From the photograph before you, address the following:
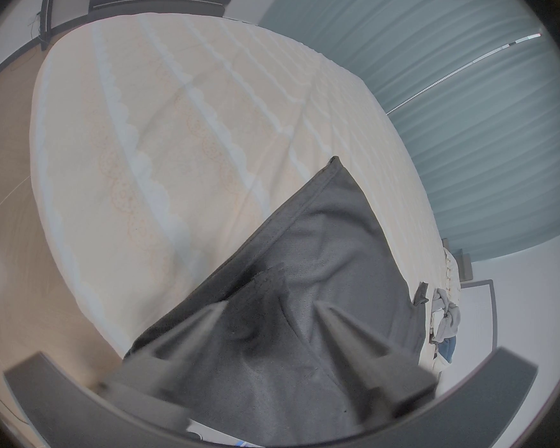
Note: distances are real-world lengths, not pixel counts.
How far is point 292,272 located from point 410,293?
0.382 m

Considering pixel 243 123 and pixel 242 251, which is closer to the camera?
pixel 242 251

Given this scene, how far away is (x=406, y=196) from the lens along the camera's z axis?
48.4cm

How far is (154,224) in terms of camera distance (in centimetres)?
9.1

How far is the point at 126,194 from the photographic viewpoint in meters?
0.082

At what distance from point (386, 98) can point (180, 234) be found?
1720 mm

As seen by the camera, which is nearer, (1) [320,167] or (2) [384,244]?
(1) [320,167]

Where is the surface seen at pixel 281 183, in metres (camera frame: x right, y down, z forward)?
(0.002, -0.041, 0.164)

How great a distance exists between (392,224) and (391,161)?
283 millimetres

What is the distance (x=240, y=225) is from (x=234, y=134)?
0.298 ft

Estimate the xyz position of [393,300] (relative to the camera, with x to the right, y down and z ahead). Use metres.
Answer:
(0.204, 0.135, 0.249)

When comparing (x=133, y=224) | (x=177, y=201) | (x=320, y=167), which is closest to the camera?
(x=133, y=224)

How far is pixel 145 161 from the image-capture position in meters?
0.093

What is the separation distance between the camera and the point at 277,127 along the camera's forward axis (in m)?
0.183

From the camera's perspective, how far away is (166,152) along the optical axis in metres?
0.103

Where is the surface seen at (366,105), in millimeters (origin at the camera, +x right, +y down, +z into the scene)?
(355, -474, 541)

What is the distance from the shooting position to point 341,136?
28.3 centimetres

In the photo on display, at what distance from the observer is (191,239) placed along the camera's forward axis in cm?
10.3

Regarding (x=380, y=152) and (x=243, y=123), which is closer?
(x=243, y=123)

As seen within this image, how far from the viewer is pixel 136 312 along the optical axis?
0.073 metres

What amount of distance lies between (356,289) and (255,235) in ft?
0.485

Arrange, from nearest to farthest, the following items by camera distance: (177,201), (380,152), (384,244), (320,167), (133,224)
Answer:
(133,224), (177,201), (320,167), (384,244), (380,152)

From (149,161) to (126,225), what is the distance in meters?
0.049
